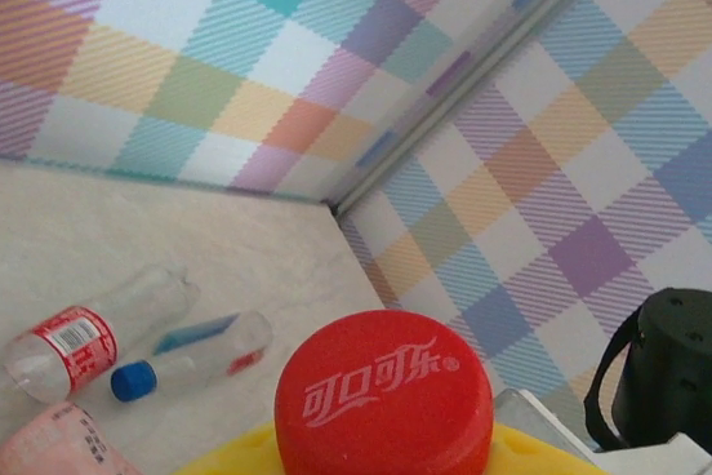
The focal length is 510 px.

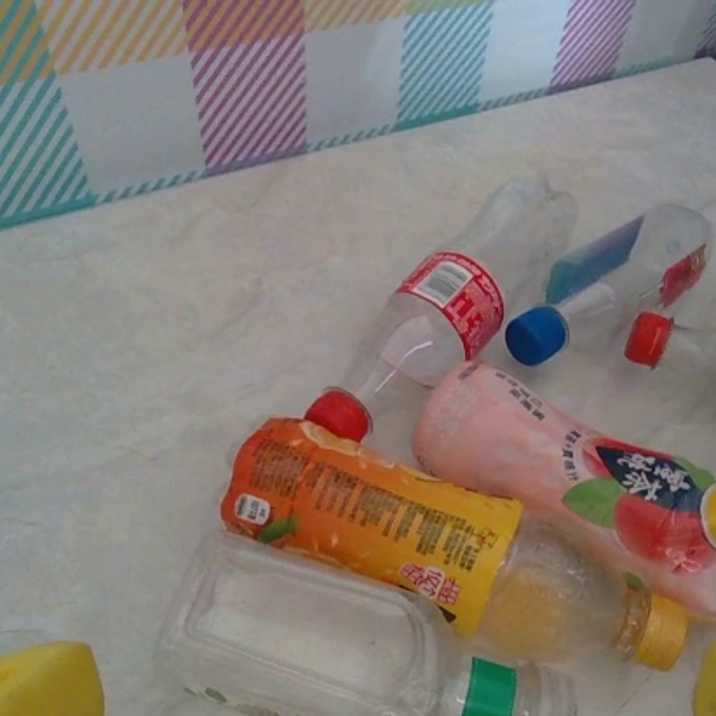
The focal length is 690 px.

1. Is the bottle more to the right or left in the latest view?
Right.
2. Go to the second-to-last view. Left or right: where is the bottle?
Left.
